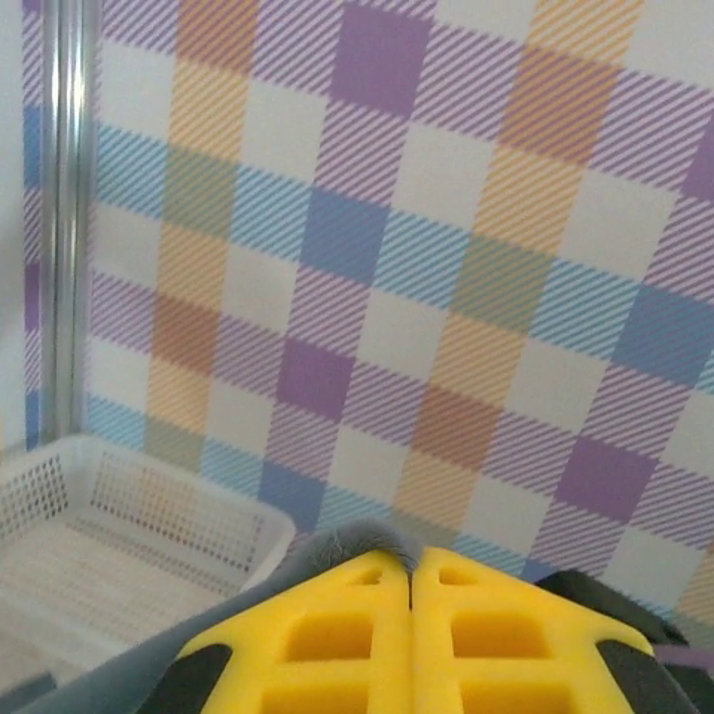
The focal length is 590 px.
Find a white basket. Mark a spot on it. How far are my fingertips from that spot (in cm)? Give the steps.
Where the fingertips would meet: pixel (411, 580), depth: about 9.3 cm
White basket: pixel (85, 546), depth: about 74.4 cm
Ahead = object depth - fingertip depth = 74.4 - 9.3 = 65.1 cm
Right of the fingertips: about -41.3 cm
Down from the fingertips: about 20.6 cm
Distance = sqrt(ahead^2 + right^2 + down^2) = sqrt(65.1^2 + (-41.3)^2 + 20.6^2) = 79.8 cm
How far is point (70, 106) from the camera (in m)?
0.63
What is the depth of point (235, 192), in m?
0.64
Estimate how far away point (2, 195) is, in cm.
61.5
